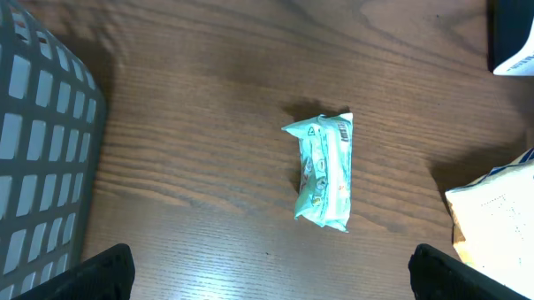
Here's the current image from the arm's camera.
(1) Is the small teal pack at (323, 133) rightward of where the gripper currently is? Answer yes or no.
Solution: yes
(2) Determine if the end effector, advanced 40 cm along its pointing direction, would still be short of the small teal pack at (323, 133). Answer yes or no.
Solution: no
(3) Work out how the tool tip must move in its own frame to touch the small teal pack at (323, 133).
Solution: right: 5.3 cm; down: 2.8 cm; forward: 19.3 cm
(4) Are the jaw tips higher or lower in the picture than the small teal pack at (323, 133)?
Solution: lower
